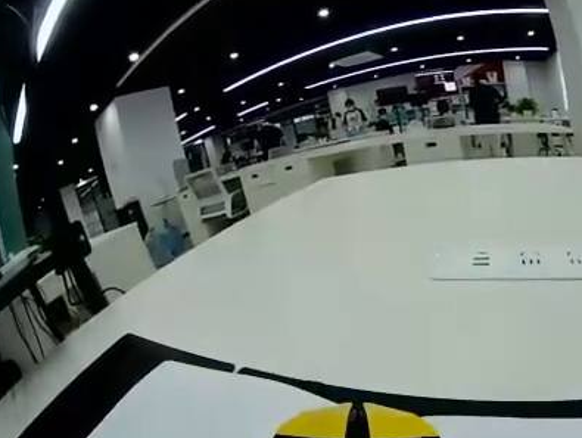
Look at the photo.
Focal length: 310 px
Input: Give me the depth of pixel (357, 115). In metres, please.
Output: Roughly 5.392m.
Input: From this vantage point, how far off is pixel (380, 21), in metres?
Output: Roughly 4.049m.
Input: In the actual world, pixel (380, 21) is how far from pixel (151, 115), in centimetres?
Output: Roughly 373.5cm.
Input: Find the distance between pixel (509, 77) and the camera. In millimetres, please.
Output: Roughly 4749mm.
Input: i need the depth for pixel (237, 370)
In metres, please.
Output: Roughly 0.174m.
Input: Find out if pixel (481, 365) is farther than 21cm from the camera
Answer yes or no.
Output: No.
